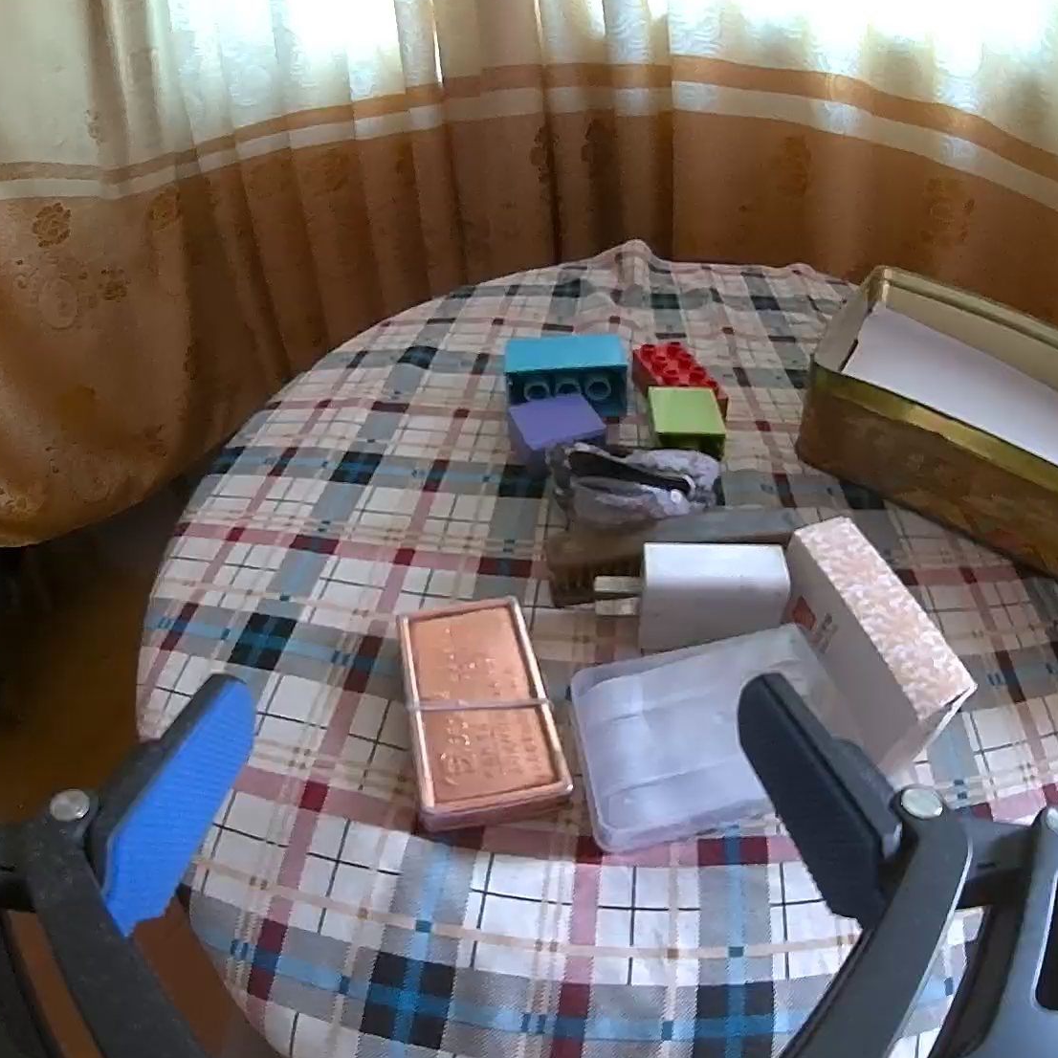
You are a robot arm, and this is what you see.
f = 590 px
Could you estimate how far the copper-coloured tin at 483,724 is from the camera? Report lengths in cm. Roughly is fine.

16cm.

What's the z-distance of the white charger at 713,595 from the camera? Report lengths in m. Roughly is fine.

0.17m.

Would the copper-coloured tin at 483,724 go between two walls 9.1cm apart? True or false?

True.

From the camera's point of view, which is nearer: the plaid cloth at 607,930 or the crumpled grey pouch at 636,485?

The plaid cloth.

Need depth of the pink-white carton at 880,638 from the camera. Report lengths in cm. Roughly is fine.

14cm.

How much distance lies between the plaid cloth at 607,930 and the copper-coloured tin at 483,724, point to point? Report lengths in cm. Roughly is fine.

7cm.

